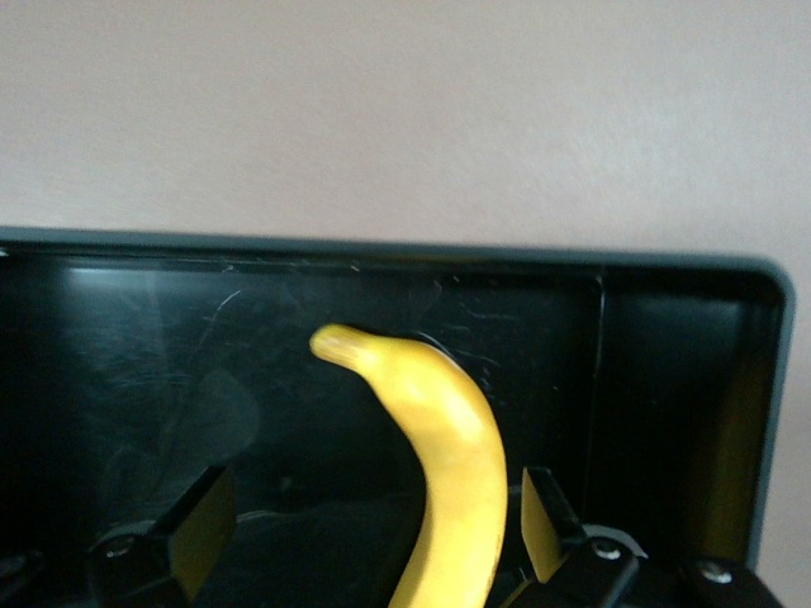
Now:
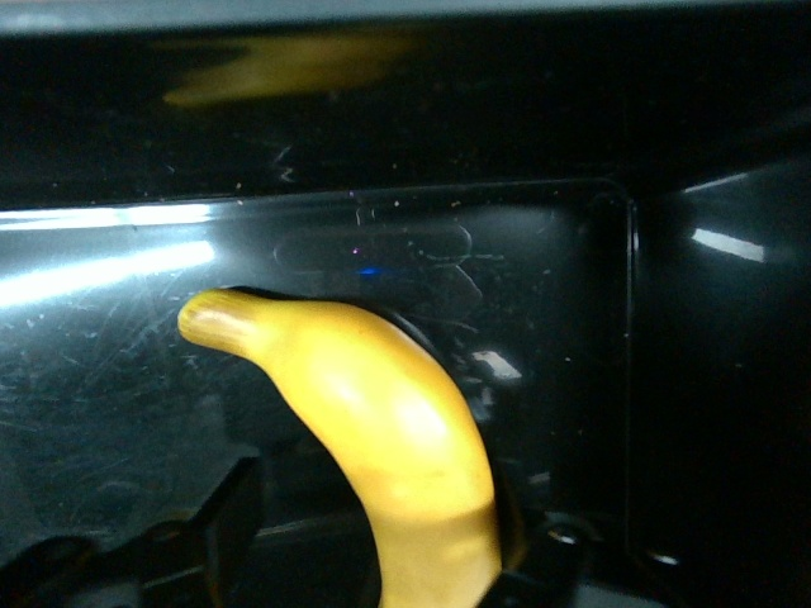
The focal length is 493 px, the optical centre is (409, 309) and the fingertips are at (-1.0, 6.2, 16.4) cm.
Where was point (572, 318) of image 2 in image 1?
[560, 362]
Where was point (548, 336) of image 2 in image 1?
[543, 372]
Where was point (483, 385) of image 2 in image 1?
[499, 400]
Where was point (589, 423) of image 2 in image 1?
[566, 431]
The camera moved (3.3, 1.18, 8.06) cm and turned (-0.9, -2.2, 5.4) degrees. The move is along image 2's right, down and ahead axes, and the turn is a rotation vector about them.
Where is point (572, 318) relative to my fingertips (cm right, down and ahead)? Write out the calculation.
In image 1: (560, 362)
Lens distortion: small
With the camera's turn undone = (560, 362) rotated by (0.9, 2.2, -5.4) degrees = (585, 339)
Shift in y = 339 - 318 = 21 px
Pixels from centre = 339 - 309 = 30 px
Depth = (focal length * move down - pixels from centre * move ahead) / shift = (493 * 1.18 - 30 * 8.06) / 21 = (581.74 - 241.8) / 21 = 339.94 / 21 = 16.2 cm
Right of the camera = (x - centre x) * depth / focal length = (572 - 409) * 16.2 / 493 = 5.4 cm
Down from the camera = (y - centre y) * depth / focal length = (318 - 309) * 16.2 / 493 = 0.3 cm
Offset = (right, down, depth) - fingertips = (5.4, 0.3, 16.2) - (-1.0, 6.2, 16.4) = (6.4, -5.9, -0.2) cm
If I closed now, would that point be between the fingertips? no
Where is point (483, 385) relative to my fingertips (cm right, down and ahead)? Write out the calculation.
In image 1: (499, 400)
Lens distortion: small
With the camera's turn undone = (499, 400) rotated by (0.9, 2.2, -5.4) degrees = (526, 383)
Shift in x = 526 - 483 = 43 px
Pixels from centre = 526 - 409 = 117 px
Depth = (focal length * move right - pixels from centre * move ahead) / shift = (493 * 3.3 - 117 * 8.06) / 43 = (1626.9 - 943.02) / 43 = 683.88 / 43 = 15.9 cm
Right of the camera = (x - centre x) * depth / focal length = (483 - 409) * 15.9 / 493 = 2.4 cm
Down from the camera = (y - centre y) * depth / focal length = (385 - 309) * 15.9 / 493 = 2.5 cm
Offset = (right, down, depth) - fingertips = (2.4, 2.5, 15.9) - (-1.0, 6.2, 16.4) = (3.4, -3.7, -0.5) cm
If I closed now, would that point be between the fingertips? no
